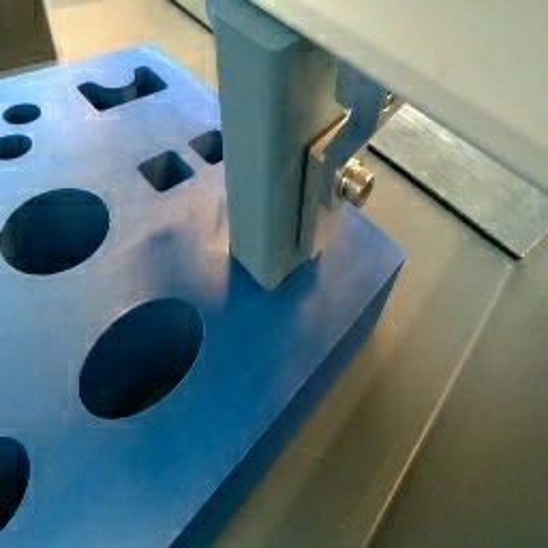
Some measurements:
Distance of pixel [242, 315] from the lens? Pixel [242, 315] sits 13 centimetres from the camera.
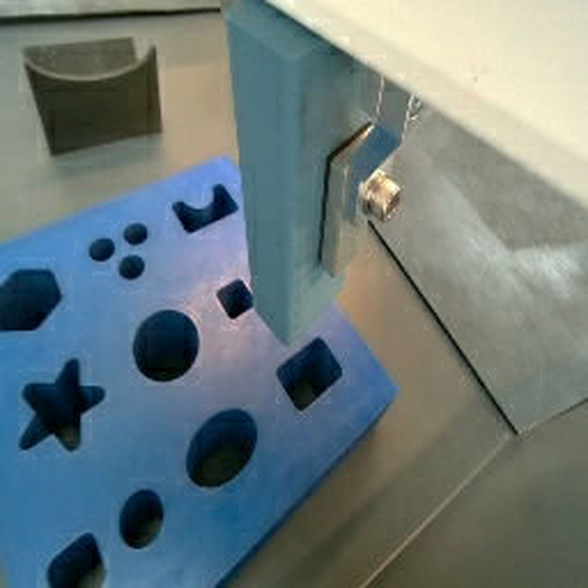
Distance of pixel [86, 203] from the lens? Pixel [86, 203] sits 36 centimetres from the camera.
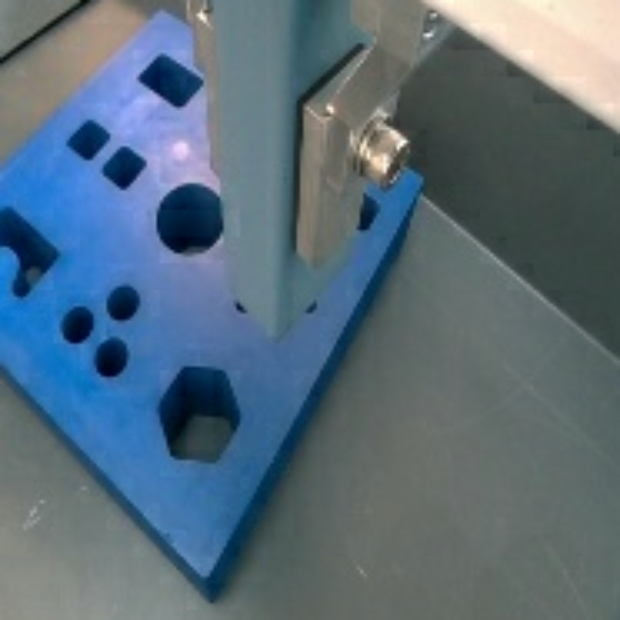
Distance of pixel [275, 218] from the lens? Pixel [275, 218] sits 13 centimetres from the camera.
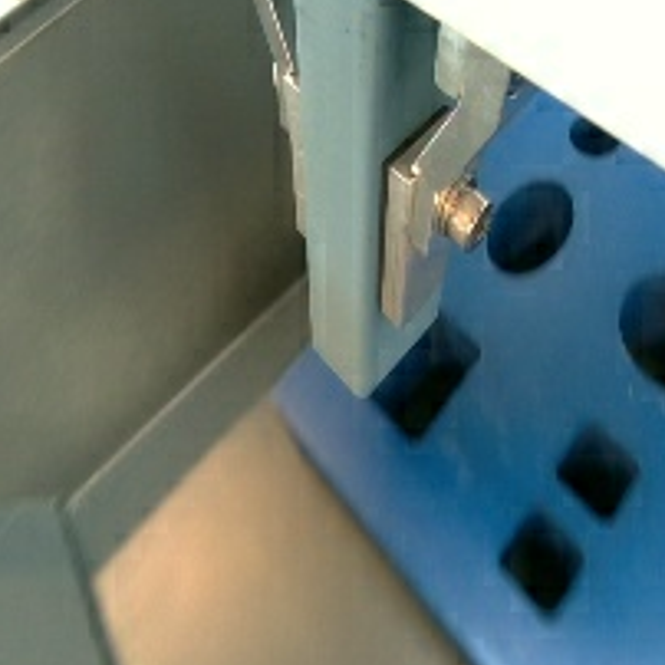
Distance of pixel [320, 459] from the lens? Pixel [320, 459] sits 20 centimetres from the camera.
